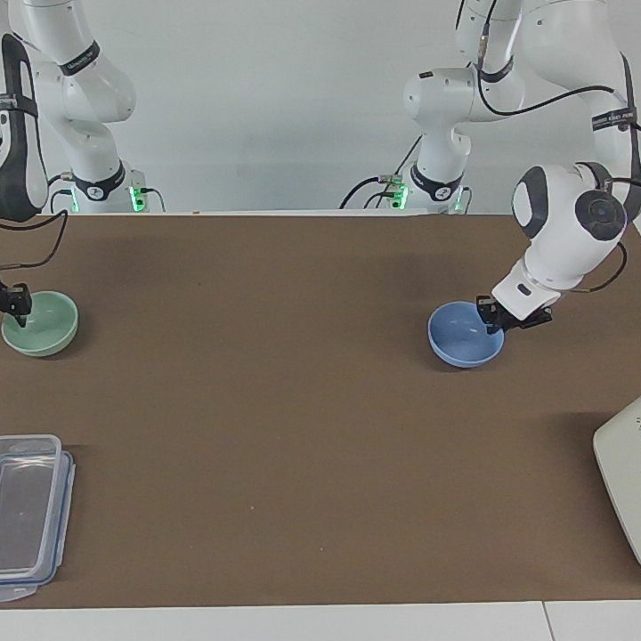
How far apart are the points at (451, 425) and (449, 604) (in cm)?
28.9
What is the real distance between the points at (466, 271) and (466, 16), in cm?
48.8
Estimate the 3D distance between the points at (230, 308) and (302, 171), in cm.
100.4
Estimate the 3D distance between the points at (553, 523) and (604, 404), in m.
0.261
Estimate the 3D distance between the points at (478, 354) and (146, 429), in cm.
62.1
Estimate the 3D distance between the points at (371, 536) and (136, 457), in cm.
40.1
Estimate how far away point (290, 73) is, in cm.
162.9
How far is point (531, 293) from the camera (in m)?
0.817
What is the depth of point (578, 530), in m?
0.857
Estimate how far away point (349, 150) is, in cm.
186.5
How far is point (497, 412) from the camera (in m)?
0.968
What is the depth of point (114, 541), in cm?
83.5
